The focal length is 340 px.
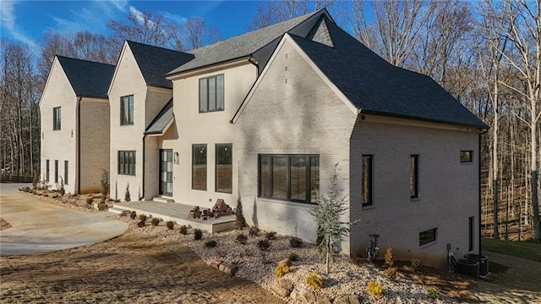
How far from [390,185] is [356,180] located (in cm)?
187

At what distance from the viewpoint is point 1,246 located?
34.9ft

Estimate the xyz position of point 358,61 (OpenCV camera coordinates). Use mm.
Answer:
(3324, -3404, 12922)

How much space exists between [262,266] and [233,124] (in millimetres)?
6226

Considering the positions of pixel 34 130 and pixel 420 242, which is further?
pixel 34 130

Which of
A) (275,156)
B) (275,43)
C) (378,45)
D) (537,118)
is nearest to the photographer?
(275,156)

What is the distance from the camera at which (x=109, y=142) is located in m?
23.3

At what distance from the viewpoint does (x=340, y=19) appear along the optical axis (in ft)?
102

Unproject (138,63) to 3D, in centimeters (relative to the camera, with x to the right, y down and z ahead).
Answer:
(-709, -471, 1839)

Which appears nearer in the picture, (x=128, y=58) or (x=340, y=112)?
(x=340, y=112)

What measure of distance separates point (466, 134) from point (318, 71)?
28.6 feet

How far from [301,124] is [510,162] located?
30870 millimetres

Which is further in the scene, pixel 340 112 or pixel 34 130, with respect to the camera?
pixel 34 130

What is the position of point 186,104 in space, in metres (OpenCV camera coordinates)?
(-4.07, -2.29, 16.62)

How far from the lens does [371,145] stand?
10180 millimetres

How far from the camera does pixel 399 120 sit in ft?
35.9

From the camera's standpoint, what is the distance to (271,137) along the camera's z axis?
458 inches

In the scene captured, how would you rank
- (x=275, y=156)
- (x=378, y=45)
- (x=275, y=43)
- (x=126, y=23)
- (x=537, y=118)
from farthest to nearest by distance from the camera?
1. (x=126, y=23)
2. (x=378, y=45)
3. (x=537, y=118)
4. (x=275, y=43)
5. (x=275, y=156)

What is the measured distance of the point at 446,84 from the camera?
1222 inches

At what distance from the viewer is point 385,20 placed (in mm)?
28531

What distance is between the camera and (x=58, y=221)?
14820mm

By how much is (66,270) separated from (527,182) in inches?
1348

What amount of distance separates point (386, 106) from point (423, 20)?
21226 mm
